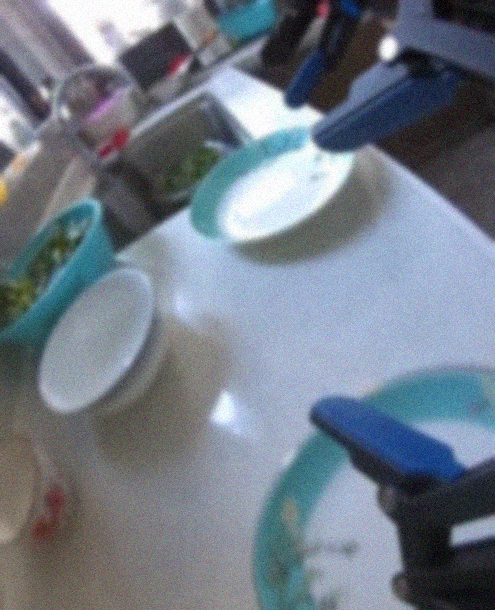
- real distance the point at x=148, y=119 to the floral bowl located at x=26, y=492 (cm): 111.5
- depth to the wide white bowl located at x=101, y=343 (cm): 33.2
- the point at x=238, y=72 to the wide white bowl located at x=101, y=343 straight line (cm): 95.3
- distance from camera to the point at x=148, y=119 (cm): 101.6
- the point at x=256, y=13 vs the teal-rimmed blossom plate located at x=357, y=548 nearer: teal-rimmed blossom plate located at x=357, y=548
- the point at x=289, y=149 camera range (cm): 39.7
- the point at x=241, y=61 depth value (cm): 98.6
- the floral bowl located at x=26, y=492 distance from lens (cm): 25.1
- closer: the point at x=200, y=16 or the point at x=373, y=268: point at x=373, y=268
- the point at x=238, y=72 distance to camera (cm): 90.3
